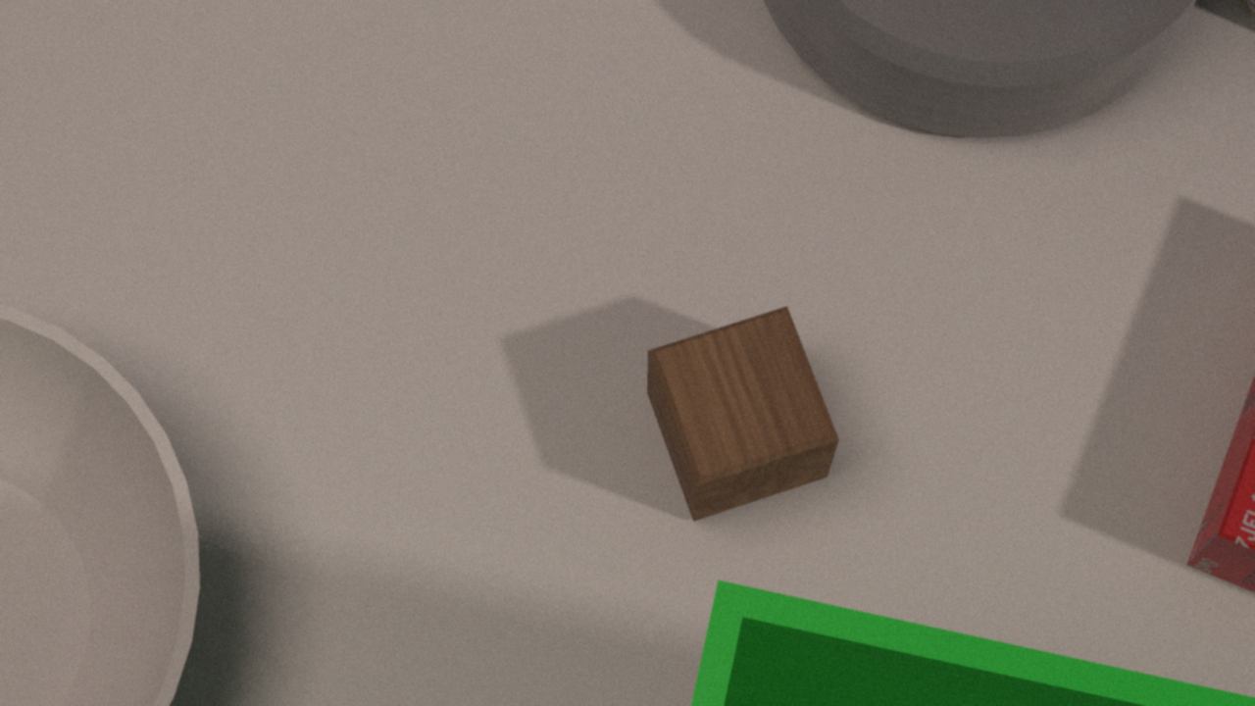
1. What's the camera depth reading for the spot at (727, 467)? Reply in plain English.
44.7 centimeters or so.
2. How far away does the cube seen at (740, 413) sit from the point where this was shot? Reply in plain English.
Roughly 45.1 centimeters from the viewpoint.
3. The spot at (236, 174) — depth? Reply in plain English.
Roughly 50.5 centimeters from the viewpoint.
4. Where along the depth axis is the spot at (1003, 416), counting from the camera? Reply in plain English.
Somewhere near 48.5 centimeters.
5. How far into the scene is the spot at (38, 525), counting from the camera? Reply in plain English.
Close to 47.3 centimeters.
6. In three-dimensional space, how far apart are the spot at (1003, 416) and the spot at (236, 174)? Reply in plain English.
Around 18.9 centimeters, point to point.
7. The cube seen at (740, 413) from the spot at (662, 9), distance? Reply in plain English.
Estimated: 12.0 centimeters.
